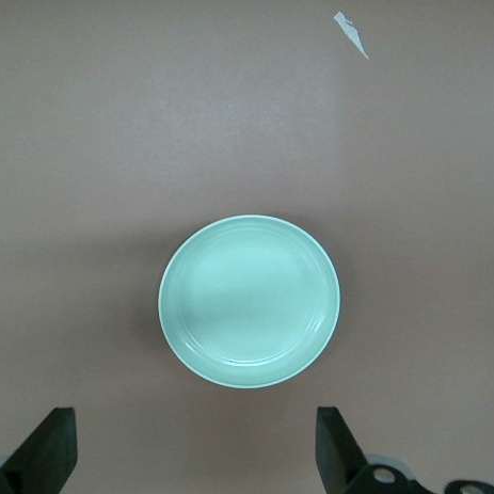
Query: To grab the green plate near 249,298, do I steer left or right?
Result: right
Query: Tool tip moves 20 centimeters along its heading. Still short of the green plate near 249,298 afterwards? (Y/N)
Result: Y
